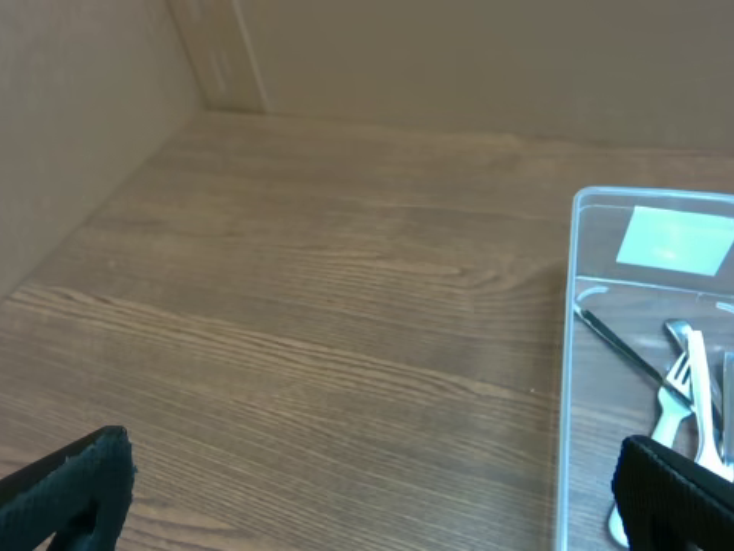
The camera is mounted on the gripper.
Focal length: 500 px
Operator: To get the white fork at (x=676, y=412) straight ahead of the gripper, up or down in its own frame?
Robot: down
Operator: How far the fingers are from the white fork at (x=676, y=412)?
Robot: 14.1in
